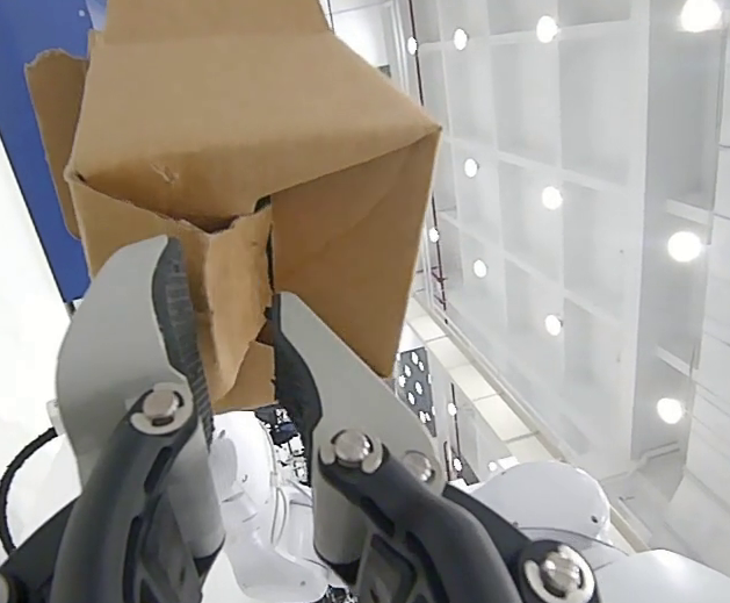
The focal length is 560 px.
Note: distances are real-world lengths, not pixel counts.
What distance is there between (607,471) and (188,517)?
250.06 inches

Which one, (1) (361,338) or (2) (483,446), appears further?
(2) (483,446)

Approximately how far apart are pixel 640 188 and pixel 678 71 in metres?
0.870

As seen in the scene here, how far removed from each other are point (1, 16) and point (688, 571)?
2.826 ft

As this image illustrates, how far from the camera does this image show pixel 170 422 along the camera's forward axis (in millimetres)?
86

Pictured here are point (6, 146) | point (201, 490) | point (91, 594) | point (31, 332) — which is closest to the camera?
point (91, 594)

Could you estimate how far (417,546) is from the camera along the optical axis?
7.8 centimetres

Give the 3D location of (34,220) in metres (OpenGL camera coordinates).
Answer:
(-0.400, 0.099, -0.626)

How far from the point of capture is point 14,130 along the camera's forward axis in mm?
613

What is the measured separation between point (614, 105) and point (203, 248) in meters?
5.189

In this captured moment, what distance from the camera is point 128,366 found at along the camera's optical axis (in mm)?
96

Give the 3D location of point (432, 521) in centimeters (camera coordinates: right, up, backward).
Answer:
(0.9, -3.1, -8.0)

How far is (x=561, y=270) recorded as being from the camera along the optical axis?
18.745 ft

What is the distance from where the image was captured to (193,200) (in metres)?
0.132

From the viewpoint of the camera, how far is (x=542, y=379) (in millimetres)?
6458

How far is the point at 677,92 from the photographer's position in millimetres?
4178

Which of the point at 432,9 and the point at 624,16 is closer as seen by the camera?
the point at 624,16

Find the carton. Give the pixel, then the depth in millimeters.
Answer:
[255, 137], 133 millimeters
